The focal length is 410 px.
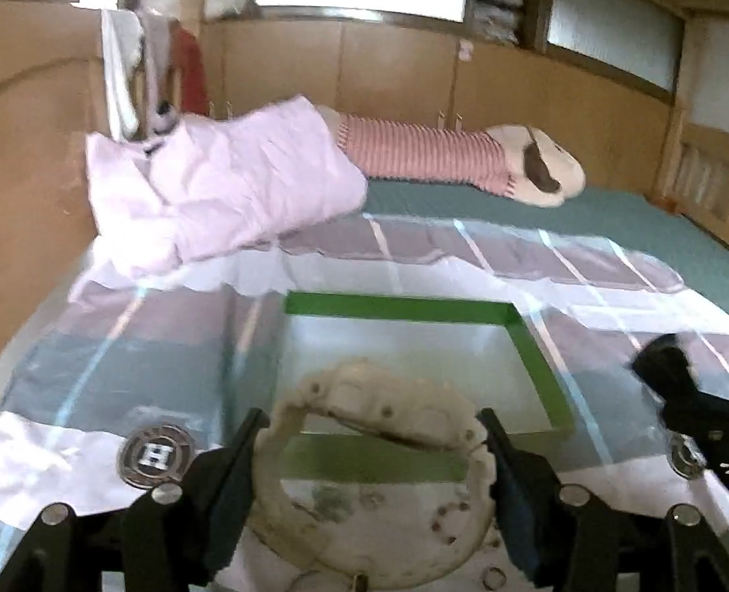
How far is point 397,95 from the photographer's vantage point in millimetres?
1242

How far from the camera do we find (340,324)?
1.606ft

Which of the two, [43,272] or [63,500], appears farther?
[43,272]

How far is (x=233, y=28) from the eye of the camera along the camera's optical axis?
105.4 centimetres

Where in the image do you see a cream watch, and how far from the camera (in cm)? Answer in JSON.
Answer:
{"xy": [370, 480], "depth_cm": 33.5}

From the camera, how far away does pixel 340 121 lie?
43.15 inches

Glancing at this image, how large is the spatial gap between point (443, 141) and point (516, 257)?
536mm

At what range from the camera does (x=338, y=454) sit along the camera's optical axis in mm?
311

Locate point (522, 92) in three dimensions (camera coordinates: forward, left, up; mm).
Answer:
(1257, -563, 735)

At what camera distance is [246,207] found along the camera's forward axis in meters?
0.669

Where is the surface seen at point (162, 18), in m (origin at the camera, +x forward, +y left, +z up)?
(0.714, 0.477, 0.661)

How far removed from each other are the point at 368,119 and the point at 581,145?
869 millimetres

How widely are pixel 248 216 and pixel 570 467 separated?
0.603m

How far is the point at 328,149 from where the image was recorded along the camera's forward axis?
2.665ft

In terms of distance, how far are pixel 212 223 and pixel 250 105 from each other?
2.562 feet

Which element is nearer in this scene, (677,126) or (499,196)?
(499,196)

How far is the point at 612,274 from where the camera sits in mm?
751

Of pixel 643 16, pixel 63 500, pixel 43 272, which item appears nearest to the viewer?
pixel 63 500
